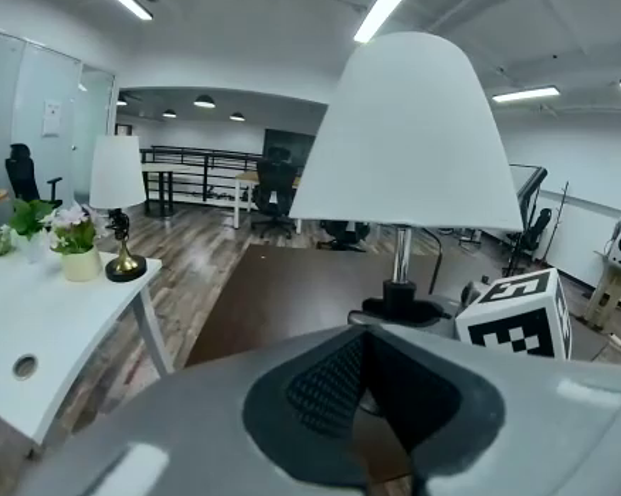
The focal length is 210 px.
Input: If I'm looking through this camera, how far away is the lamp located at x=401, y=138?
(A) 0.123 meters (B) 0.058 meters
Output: A
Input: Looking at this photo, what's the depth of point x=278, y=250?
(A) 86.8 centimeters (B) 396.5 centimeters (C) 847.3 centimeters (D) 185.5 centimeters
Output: A
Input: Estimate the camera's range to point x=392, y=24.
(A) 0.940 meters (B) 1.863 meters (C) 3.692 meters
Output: B
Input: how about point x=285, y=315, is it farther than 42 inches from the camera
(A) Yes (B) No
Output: B
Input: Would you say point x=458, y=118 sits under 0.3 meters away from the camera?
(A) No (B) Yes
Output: B
